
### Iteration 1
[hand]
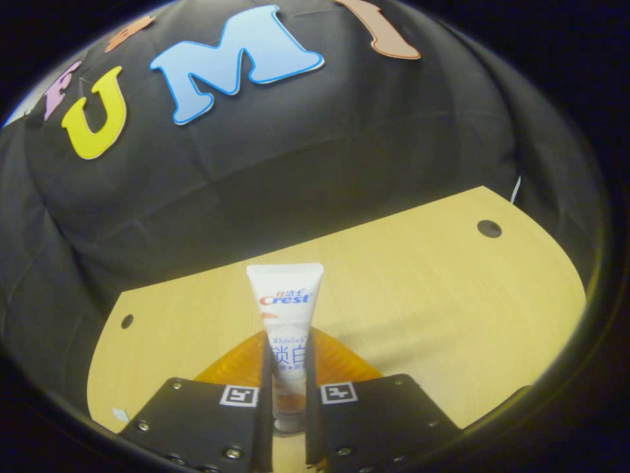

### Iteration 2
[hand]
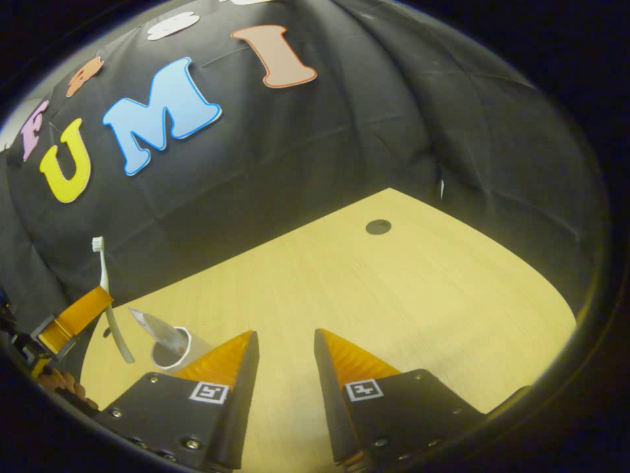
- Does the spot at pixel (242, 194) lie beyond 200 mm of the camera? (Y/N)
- Y.
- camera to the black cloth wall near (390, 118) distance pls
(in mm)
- 511 mm.
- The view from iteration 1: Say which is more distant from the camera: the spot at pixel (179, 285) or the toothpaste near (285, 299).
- The spot at pixel (179, 285).
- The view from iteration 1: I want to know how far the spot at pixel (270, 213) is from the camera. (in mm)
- 493 mm.
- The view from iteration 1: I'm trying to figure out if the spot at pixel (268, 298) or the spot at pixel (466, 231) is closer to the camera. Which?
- The spot at pixel (268, 298).
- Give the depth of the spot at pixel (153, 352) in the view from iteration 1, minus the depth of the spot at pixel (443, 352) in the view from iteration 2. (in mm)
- 80 mm.
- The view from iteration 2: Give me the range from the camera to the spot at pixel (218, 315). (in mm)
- 355 mm.
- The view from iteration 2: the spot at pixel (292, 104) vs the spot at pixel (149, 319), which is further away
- The spot at pixel (292, 104).
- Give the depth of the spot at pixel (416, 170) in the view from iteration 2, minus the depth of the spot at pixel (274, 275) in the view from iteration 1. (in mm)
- 493 mm.
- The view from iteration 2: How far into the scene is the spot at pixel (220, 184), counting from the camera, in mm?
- 507 mm.
